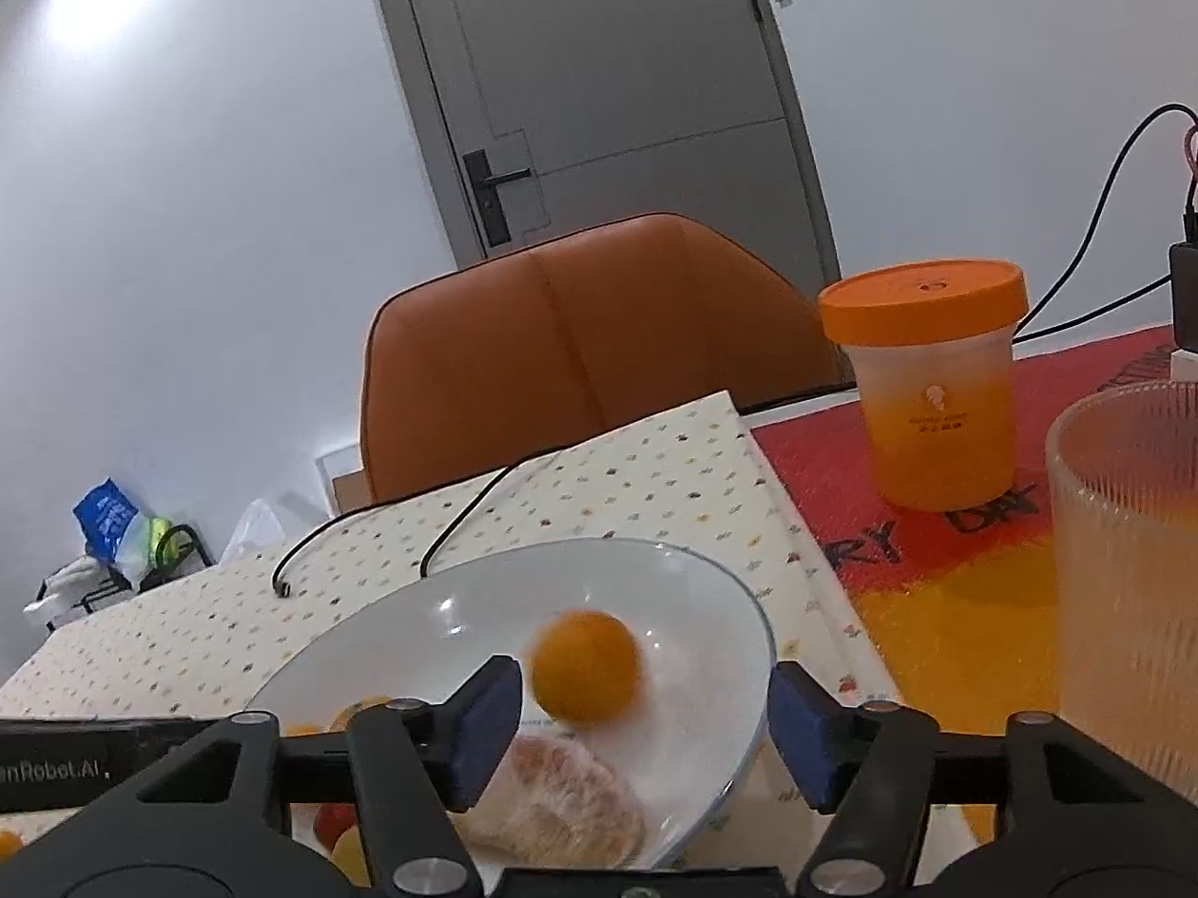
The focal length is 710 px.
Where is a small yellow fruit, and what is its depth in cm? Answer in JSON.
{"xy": [586, 662], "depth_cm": 23.4}
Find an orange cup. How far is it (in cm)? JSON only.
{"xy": [924, 336], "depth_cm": 27.8}
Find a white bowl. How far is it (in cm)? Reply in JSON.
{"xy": [681, 748], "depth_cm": 21.2}
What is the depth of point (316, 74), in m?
1.365
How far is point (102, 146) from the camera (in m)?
1.327
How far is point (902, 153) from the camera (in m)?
1.110
